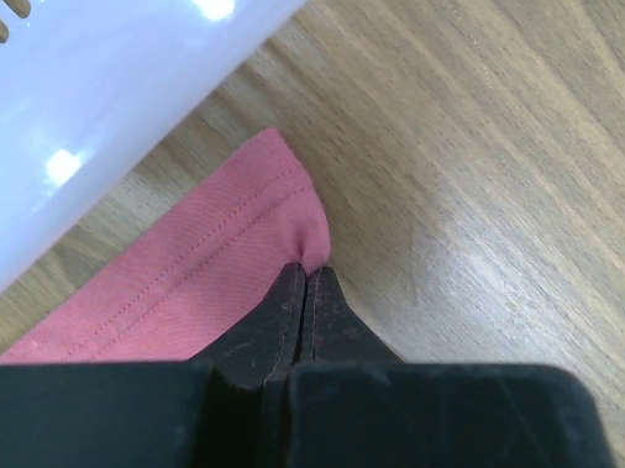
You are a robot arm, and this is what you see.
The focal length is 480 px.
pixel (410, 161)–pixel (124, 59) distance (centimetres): 8.1
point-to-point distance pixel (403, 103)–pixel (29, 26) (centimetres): 10.1
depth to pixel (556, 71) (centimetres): 13.2
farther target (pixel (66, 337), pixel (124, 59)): pixel (66, 337)
